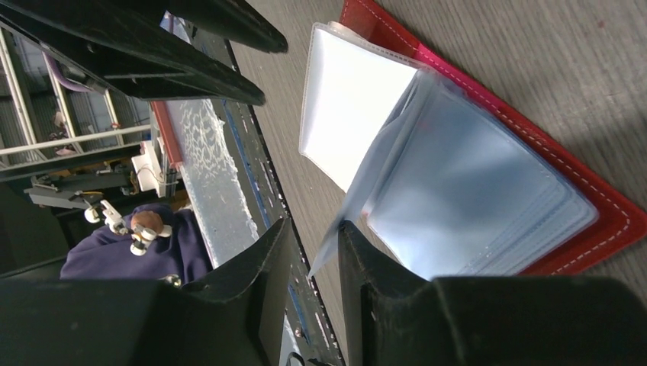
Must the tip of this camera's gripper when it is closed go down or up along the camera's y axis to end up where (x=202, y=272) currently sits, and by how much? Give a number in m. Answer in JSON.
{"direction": "down", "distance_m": 0.268}

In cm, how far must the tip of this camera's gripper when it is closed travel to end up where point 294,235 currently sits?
18.1

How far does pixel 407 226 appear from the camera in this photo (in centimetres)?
16.9

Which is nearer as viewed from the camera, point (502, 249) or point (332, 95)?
point (502, 249)

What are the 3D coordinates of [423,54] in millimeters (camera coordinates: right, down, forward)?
(44, -56, 139)

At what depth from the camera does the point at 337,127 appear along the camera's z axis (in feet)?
0.613

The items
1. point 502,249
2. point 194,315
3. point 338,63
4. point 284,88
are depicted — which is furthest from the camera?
point 284,88

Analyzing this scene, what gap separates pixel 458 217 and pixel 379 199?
0.046 metres

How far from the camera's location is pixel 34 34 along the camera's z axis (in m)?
0.133

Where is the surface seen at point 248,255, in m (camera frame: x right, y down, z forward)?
(-0.021, 0.021, 0.099)

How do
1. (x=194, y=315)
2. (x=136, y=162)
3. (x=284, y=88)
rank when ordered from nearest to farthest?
(x=194, y=315)
(x=284, y=88)
(x=136, y=162)

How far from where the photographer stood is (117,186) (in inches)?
40.17

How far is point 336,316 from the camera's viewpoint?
0.970 feet

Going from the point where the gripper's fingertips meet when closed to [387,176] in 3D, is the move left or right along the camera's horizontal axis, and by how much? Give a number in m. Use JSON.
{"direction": "right", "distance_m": 0.038}

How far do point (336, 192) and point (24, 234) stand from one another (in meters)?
4.362

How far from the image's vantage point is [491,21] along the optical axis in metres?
0.117

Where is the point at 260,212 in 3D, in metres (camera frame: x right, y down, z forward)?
(-0.068, 0.029, 0.381)

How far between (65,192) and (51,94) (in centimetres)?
327.3

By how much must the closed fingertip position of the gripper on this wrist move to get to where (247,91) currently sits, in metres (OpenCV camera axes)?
(-0.032, -0.065, 0.012)

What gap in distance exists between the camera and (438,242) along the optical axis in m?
0.157

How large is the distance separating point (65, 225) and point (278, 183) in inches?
169.09

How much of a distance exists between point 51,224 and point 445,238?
4430 millimetres

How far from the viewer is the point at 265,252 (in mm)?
101

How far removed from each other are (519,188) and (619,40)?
50mm

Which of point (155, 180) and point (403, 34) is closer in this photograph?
point (403, 34)

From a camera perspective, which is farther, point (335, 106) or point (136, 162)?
point (136, 162)

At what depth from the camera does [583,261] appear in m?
0.109
